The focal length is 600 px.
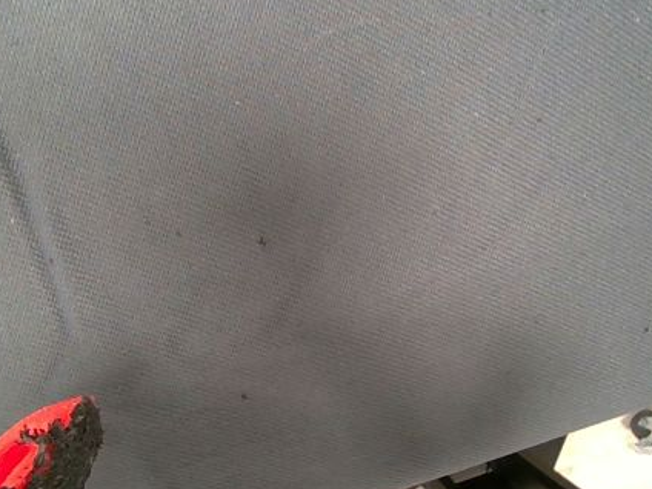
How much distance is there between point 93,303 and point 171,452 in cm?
4.2

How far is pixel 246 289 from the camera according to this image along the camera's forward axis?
0.449 feet

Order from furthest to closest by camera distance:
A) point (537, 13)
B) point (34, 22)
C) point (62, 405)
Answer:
point (537, 13) → point (34, 22) → point (62, 405)

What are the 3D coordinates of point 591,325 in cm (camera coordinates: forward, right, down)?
(16.1, 7.3, 2.2)

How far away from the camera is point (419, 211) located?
0.141 m

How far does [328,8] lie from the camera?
12.5cm

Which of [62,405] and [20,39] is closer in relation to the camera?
[62,405]

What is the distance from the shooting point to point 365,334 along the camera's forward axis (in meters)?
0.147

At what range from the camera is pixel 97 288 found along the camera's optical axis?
5.10 inches

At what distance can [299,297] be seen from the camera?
0.140 m

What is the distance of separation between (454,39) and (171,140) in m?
0.064

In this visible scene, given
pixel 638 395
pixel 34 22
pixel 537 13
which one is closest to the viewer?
pixel 34 22

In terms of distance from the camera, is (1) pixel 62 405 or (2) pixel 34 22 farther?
(2) pixel 34 22

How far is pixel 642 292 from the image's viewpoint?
0.532ft

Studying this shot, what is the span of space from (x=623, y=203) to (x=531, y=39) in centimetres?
5.0

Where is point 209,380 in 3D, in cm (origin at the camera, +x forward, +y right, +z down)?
(14.1, -2.8, 3.2)

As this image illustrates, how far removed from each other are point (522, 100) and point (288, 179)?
5.7cm

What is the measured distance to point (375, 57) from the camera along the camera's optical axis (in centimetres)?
13.0

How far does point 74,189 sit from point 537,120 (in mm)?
104

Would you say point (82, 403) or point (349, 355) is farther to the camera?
point (349, 355)

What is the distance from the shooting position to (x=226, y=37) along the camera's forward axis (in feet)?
0.402

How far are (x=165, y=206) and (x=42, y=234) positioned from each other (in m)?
0.025

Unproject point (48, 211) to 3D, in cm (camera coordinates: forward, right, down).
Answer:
(12.4, -5.7, -0.7)
